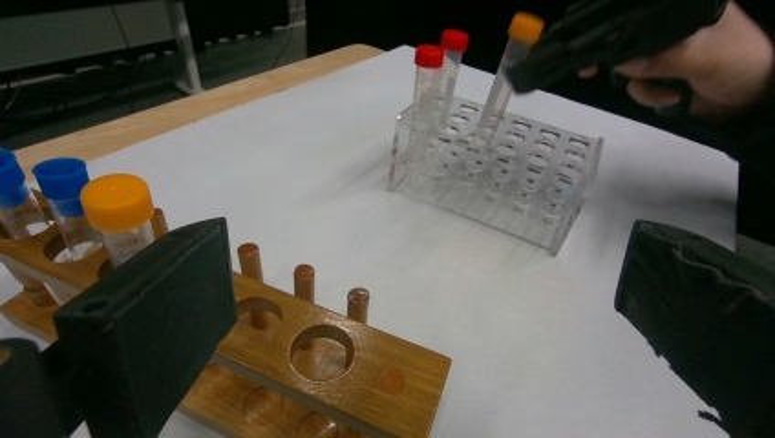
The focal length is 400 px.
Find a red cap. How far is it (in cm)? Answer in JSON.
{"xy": [428, 53], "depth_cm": 28.4}
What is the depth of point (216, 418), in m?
0.188
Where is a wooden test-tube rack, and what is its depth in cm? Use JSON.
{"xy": [289, 375], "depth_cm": 13.6}
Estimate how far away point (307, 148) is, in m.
0.405
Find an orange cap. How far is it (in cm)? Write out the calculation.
Position in the image: (117, 201)
Edges: (110, 176), (124, 231)
Size in pixels = √((124 - 110)² + (231 - 176)²) = 57 px
Real size ≈ 2.1 cm
Depth = focal length × real size / size in pixels = 400 × 2.1 / 57 = 14.7 cm
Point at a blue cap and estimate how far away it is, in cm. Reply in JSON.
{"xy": [15, 192], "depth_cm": 15.7}
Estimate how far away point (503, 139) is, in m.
0.316
